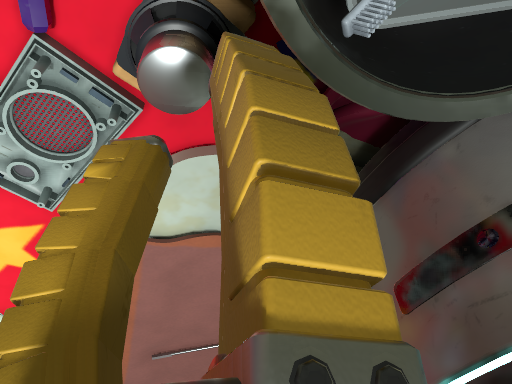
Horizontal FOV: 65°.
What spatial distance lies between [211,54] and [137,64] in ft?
0.166

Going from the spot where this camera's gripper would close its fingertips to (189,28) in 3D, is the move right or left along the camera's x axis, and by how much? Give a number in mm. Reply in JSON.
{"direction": "left", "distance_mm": 28}

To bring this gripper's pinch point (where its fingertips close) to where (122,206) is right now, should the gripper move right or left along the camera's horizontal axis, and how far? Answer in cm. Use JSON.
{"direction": "left", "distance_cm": 2.4}

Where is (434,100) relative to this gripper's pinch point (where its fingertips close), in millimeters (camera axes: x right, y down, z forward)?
(108, -31, 71)

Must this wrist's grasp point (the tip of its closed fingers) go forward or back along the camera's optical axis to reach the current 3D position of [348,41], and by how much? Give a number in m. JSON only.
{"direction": "forward", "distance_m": 0.088}

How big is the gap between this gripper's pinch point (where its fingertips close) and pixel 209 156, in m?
0.225

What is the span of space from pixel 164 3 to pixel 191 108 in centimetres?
7.0

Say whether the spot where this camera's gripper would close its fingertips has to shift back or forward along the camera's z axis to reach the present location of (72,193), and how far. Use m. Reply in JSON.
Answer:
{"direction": "back", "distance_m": 0.019}

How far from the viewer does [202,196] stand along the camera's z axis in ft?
1.308

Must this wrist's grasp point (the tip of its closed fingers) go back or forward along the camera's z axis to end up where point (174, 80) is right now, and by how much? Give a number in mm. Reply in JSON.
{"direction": "forward", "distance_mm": 110}

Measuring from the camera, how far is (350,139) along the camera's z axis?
1.264ft

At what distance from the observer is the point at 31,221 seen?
0.430 meters

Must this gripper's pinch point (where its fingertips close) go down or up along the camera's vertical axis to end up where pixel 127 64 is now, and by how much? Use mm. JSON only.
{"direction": "up", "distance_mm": 75}

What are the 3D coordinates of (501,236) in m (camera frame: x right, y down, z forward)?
(0.135, 0.024, 0.221)

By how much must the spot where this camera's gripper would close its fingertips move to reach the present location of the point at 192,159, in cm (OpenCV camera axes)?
(-4.3, -1.3, 22.4)

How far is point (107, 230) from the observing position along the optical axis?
0.109 meters

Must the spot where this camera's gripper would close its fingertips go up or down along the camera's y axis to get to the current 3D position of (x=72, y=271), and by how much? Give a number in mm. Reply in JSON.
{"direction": "down", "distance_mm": 36}

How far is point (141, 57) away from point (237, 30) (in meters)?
0.072

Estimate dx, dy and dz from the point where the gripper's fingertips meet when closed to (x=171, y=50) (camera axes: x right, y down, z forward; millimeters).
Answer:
(-35, -66, 97)

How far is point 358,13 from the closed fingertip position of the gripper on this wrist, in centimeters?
11.6
